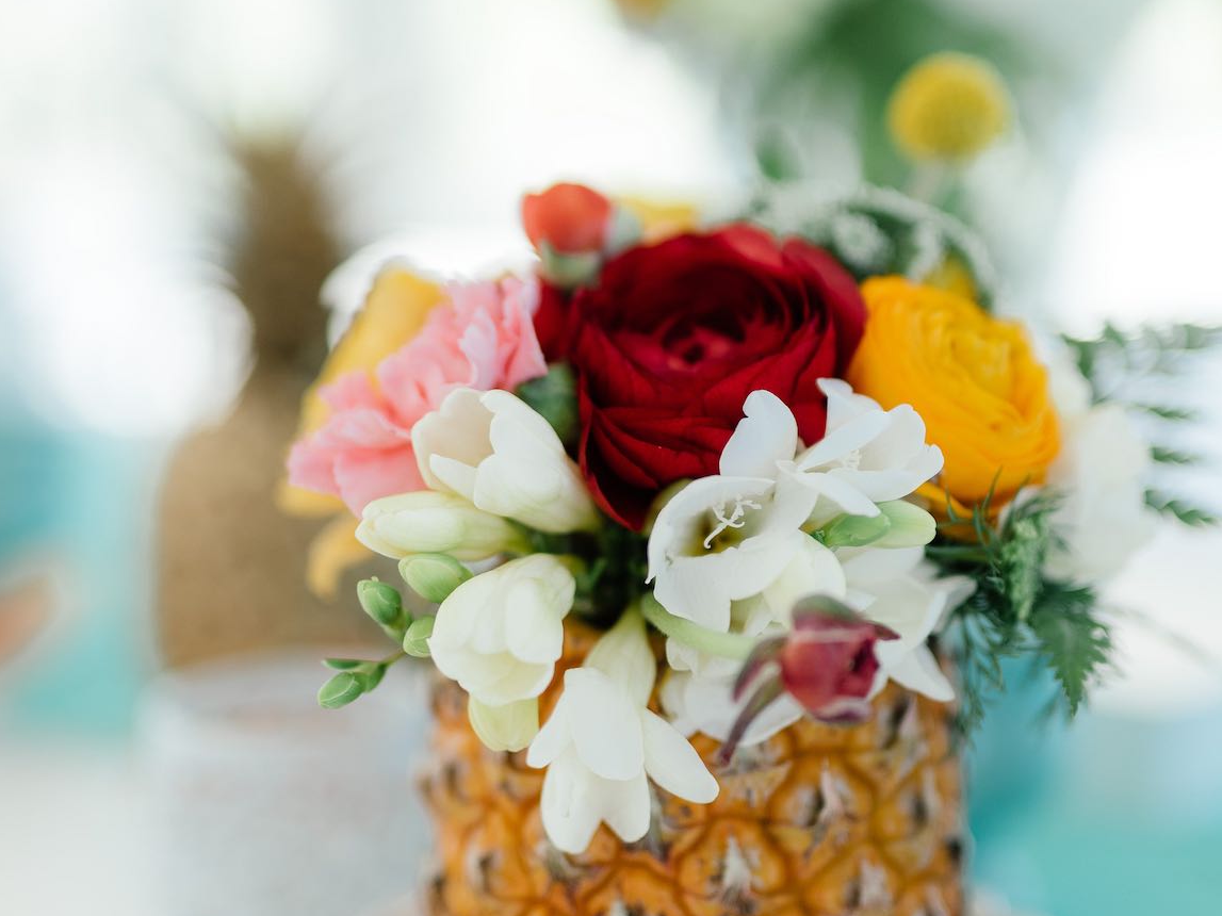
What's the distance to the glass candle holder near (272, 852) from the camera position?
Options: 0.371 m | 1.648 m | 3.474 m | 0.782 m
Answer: 0.782 m
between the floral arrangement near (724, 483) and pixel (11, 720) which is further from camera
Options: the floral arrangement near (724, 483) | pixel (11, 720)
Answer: pixel (11, 720)
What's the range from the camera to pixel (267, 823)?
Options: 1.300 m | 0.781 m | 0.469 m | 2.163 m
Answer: 0.781 m
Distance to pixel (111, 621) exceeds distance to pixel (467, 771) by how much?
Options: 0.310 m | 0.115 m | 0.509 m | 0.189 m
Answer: 0.509 m
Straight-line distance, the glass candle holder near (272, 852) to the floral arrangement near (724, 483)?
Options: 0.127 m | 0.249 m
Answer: 0.249 m
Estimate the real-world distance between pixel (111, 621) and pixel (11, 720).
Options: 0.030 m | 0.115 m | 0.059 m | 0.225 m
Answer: 0.059 m
